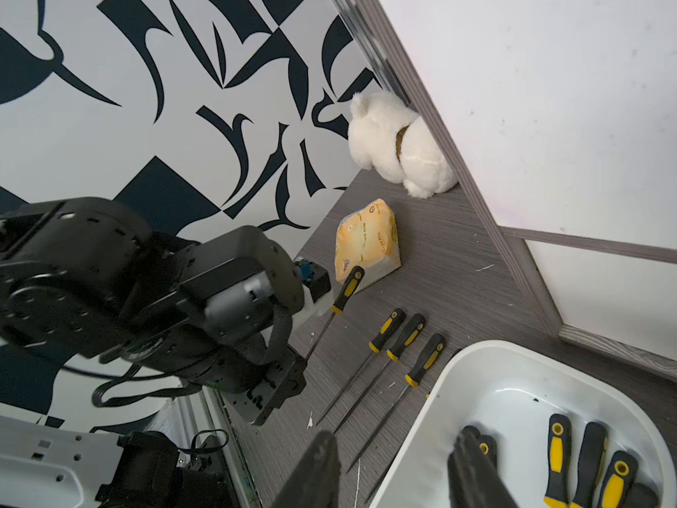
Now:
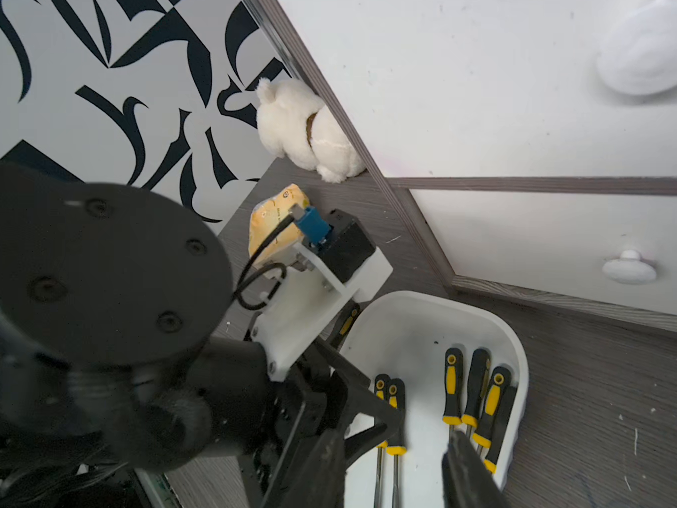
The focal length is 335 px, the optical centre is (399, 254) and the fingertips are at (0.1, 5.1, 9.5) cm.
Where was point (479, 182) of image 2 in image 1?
[632, 249]
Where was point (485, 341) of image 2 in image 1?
[602, 414]
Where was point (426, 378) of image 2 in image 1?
[523, 443]
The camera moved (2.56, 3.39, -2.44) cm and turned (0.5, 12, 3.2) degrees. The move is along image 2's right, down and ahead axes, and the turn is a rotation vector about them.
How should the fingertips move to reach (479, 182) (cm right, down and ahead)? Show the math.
Match in image 1: (632, 249)
Lens distortion: small, but non-square pixels can throw off triangulation
Depth by eye ≈ 19.8 cm
Right of the camera ≈ 4.7 cm
Down from the camera ≈ -4.0 cm
From the fingertips = (right, down, depth) - fingertips = (4.7, -4.0, 19.8) - (0.1, 5.1, 9.5) = (4.6, -9.1, 10.3) cm
Between the fingers? no
